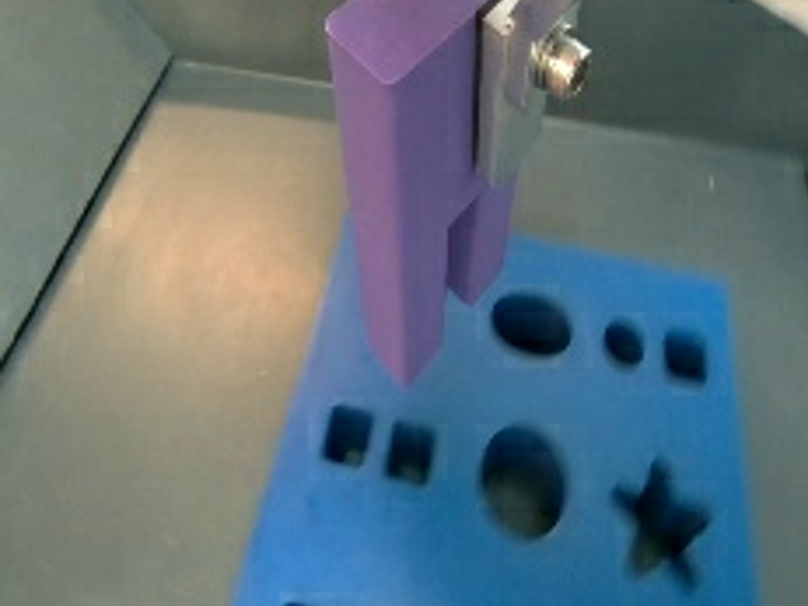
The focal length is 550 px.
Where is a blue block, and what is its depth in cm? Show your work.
Pixel: (536, 506)
Endpoints: (281, 453), (739, 453)
Span in pixels = 739 - 281 = 458 px
Real span ≈ 22.9 cm
Depth = focal length * real span / span in pixels = 550 * 22.9 / 458 = 27.5 cm
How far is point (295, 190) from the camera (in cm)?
41.9
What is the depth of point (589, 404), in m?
0.28
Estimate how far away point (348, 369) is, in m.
0.29
